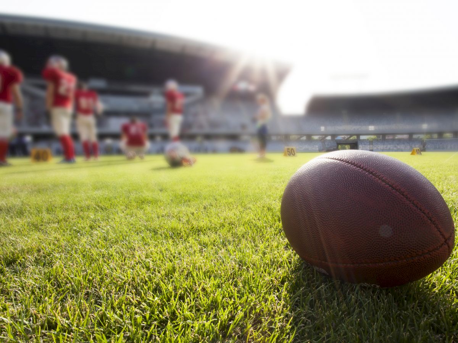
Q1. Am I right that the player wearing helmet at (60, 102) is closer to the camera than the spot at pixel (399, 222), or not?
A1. no

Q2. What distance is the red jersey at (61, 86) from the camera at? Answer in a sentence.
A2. Seen from the camera, the red jersey at (61, 86) lies at a depth of 4.32 metres.

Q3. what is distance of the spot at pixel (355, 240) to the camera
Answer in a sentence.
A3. The spot at pixel (355, 240) has a depth from the camera of 1.19 metres.

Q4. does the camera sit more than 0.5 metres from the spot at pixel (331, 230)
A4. yes

